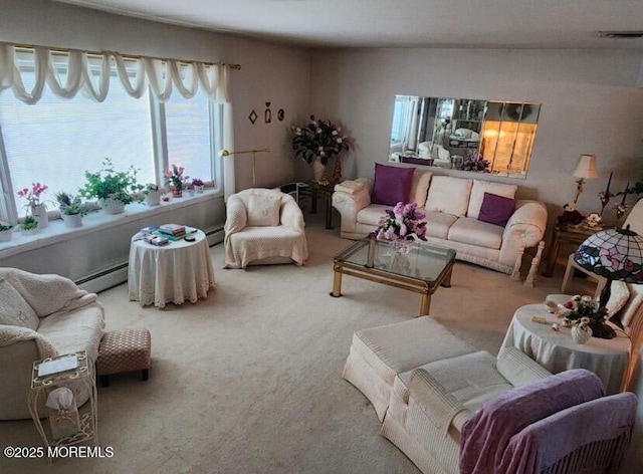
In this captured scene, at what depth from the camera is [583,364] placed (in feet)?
7.73

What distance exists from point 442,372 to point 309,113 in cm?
509

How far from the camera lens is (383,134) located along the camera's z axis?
5.92 metres

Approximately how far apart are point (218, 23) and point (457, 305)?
3.45m

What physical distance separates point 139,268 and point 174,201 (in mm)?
1213

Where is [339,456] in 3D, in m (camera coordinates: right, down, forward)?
(0.09, 1.17, 2.21)

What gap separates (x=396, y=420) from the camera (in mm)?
2246

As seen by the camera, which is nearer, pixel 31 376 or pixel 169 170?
pixel 31 376

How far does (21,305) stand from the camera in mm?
2537

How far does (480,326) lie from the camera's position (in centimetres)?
356

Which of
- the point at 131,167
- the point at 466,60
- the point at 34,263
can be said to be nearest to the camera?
the point at 34,263

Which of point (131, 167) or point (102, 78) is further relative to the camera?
point (131, 167)

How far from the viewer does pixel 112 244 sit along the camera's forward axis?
155 inches

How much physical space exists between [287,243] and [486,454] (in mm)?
3139

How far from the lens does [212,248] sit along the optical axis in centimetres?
503

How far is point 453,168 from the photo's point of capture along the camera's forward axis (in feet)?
18.1

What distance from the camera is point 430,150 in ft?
18.4

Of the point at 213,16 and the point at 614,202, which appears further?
the point at 614,202

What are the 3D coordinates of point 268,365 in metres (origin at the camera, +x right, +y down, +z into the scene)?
(-0.37, 0.90, 2.92)

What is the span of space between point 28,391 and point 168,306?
139 cm

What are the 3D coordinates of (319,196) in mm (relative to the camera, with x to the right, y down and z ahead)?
(-24, -656, 6672)

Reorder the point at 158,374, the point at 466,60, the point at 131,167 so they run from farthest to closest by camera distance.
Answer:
1. the point at 466,60
2. the point at 131,167
3. the point at 158,374

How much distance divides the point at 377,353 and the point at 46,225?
2.95 meters
